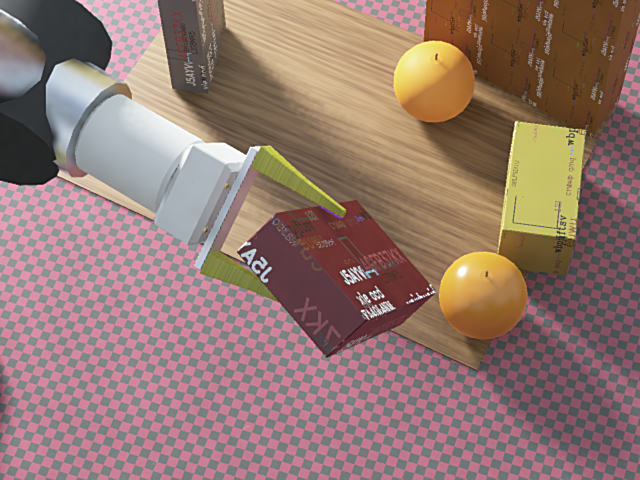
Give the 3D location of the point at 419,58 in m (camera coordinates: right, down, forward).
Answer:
(0.096, -0.175, 1.471)

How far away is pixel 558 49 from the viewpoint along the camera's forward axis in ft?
4.70

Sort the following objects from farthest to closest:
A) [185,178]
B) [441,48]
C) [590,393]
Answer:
[441,48] > [590,393] > [185,178]

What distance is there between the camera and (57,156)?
3.445 feet

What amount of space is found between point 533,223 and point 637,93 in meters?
0.24

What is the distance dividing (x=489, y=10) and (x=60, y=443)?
1.865ft

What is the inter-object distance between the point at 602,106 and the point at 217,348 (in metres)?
0.44

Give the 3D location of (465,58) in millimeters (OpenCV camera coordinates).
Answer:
(142, -177, 1483)

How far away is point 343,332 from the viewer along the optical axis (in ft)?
3.06

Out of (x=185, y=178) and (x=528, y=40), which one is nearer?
(x=185, y=178)

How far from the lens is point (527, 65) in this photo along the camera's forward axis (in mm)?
1482

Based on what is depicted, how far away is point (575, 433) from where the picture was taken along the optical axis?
1352 millimetres

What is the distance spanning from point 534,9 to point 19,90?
56.6 cm

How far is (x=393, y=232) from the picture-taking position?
1.46 meters

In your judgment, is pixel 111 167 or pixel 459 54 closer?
pixel 111 167

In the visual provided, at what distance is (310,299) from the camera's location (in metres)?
0.94

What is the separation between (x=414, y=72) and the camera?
146.7cm
